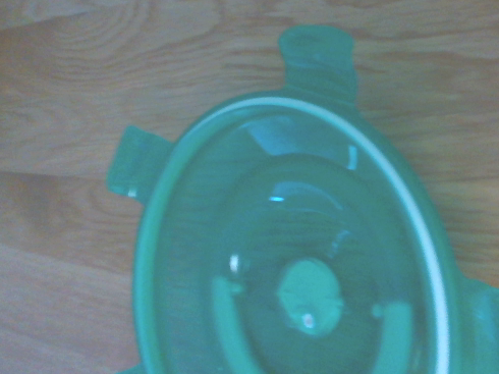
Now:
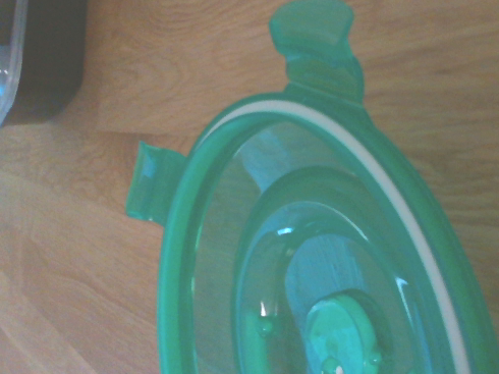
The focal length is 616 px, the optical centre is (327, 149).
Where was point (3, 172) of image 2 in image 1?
out of view
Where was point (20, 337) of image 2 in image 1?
out of view
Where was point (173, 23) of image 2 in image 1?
[72, 75]
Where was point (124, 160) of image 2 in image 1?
[22, 200]
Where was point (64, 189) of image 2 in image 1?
out of view
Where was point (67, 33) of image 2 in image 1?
out of view
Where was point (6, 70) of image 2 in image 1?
out of view
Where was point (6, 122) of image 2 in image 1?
out of view
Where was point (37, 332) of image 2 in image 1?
out of view
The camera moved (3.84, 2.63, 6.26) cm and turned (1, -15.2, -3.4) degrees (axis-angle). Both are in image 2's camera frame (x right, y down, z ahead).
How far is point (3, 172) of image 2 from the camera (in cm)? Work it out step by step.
Same point in image 1: out of view, so can't triangulate
Depth: about 69.1 cm
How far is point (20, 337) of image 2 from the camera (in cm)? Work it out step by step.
Same point in image 1: out of view, so can't triangulate
Depth: about 56.1 cm
